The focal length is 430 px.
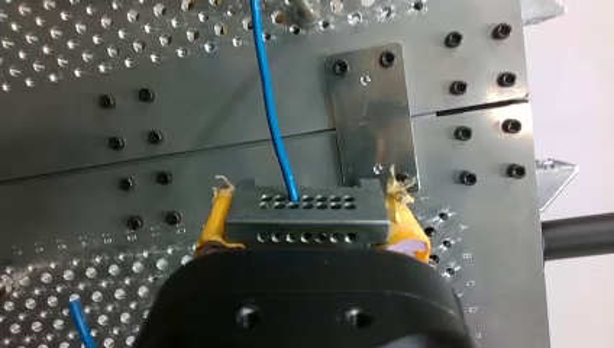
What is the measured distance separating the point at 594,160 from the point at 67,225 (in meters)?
0.393

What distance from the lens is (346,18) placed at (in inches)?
11.28

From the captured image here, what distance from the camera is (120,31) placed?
1.011ft

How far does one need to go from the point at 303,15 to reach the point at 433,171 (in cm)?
13.7

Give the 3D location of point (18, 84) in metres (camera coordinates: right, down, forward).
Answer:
(-0.215, -0.070, 0.324)

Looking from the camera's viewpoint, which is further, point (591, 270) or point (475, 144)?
point (591, 270)

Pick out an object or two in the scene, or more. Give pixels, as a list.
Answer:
- connector (304, 213)

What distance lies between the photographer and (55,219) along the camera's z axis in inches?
13.36

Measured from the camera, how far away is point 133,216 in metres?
0.328

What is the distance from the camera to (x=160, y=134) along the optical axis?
12.34 inches

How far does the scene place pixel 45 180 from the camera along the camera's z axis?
0.335 meters

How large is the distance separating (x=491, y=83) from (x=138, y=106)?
0.800 ft

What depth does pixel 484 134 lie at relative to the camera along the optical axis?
28.7 centimetres

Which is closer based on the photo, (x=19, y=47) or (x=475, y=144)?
(x=475, y=144)

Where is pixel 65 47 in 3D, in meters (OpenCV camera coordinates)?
(-0.173, -0.095, 0.315)

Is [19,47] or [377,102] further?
[19,47]

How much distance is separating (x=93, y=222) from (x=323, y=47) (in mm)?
218

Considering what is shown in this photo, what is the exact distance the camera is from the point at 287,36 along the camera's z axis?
29.3cm
